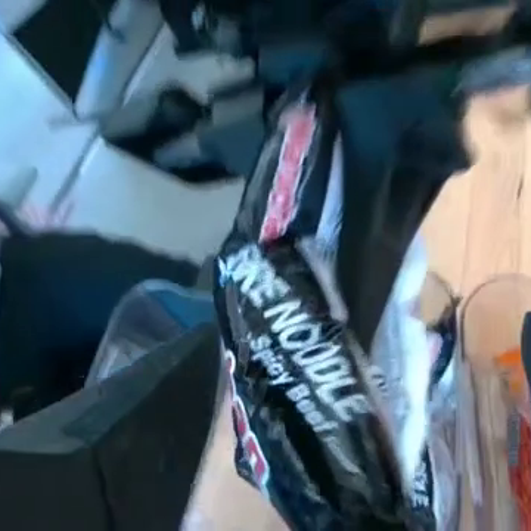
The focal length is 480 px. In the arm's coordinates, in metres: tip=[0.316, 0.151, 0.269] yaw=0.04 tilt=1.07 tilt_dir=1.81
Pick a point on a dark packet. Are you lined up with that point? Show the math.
Dark packet: pixel (307, 368)
Where the gripper would land, going straight down: (364, 349)
Offset right in the image ≈ -0.014 m
Offset up in the image ≈ -0.002 m
Image right, in the arm's axes = (cos(yaw), sin(yaw)) = (cos(0.04), sin(0.04)) = (0.999, 0.040)
Image up, in the arm's axes = (-sin(yaw), cos(yaw)) = (-0.040, 0.999)
Move = offset right × image right + offset up × image up = -0.014 × (0.999, 0.040) + (-0.002) × (-0.040, 0.999) = (-0.014, -0.003) m
New position = tip + move = (0.316, 0.151) + (-0.014, -0.003) = (0.302, 0.148) m
Length of the move = √((-0.014)² + (-0.003)²) = 0.014 m
Lined up (within 0.02 m)? 0.014 < 0.02, so yes
